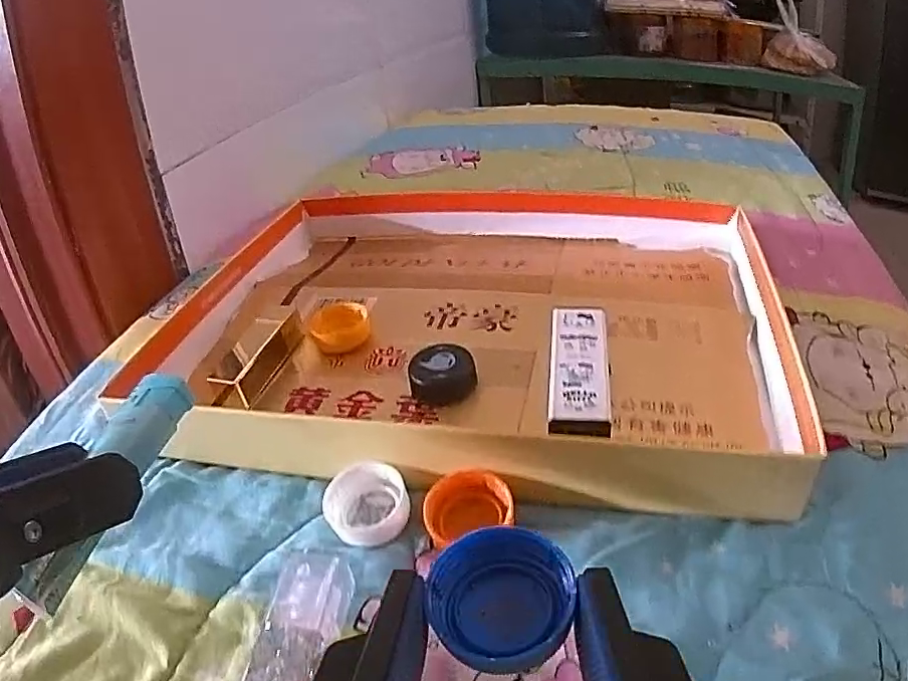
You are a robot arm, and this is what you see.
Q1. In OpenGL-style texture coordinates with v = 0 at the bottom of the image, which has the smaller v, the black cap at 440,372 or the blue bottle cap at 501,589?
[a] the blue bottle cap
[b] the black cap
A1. [a] the blue bottle cap

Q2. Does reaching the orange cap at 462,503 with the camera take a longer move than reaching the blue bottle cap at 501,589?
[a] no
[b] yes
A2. [b] yes

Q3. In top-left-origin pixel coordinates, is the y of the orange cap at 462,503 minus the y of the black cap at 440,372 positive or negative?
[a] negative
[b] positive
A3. [b] positive

